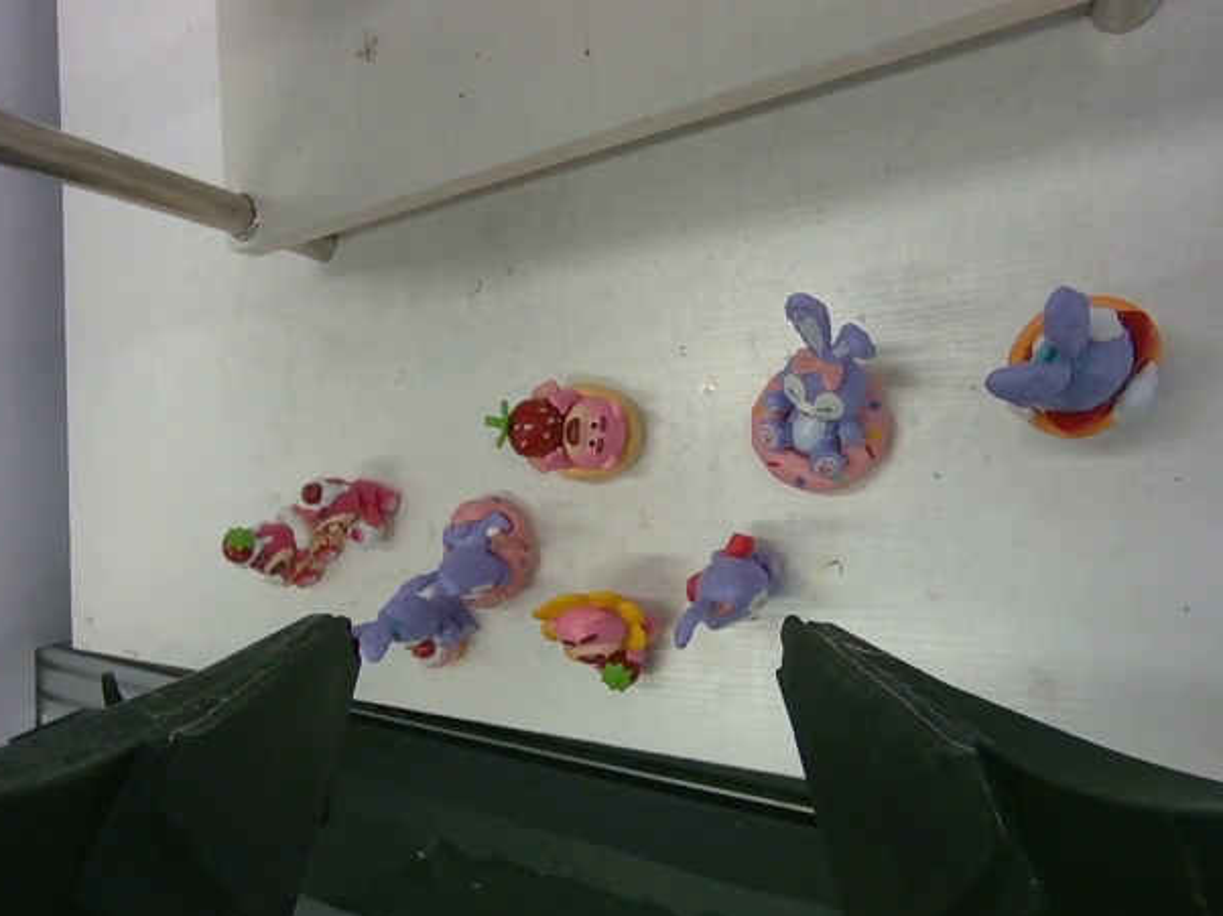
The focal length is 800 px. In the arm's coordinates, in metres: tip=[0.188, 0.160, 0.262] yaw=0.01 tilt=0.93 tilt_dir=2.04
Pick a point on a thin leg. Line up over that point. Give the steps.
Thin leg: pixel (88, 161)
Spot straight below the gripper: (847, 494)
Offset right in the image: about -0.343 m
Offset up in the image: about 0.165 m
Image right, in the arm's axes = (cos(yaw), sin(yaw)) = (cos(0.01), sin(0.01)) = (1.000, 0.010)
Image up, in the arm's axes = (-sin(yaw), cos(yaw)) = (-0.010, 1.000)
Move = offset right * image right + offset up * image up = -0.343 * (1.000, 0.010) + 0.165 * (-0.010, 1.000) = (-0.345, 0.162) m
Goal = tip + move = (0.188, 0.160) + (-0.345, 0.162) = (-0.157, 0.322) m
Length of the move = sqrt((-0.345)^2 + 0.162^2) = 0.381 m
Lined up before moving (within 0.02 m)? 0.381 >= 0.02, so no
